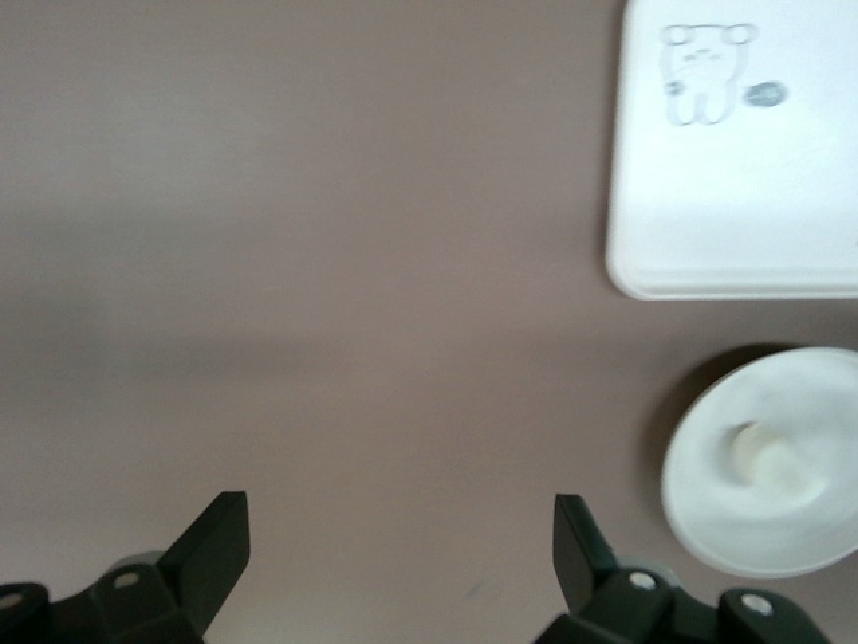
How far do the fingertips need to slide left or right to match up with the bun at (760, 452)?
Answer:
right 9.9 in
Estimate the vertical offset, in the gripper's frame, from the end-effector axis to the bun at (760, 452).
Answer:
down 1.9 in
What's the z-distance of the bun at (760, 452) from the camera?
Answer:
roughly 14.9 in
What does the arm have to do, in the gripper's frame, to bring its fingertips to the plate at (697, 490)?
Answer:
right 8.9 in; down 3.7 in; forward 9.9 in
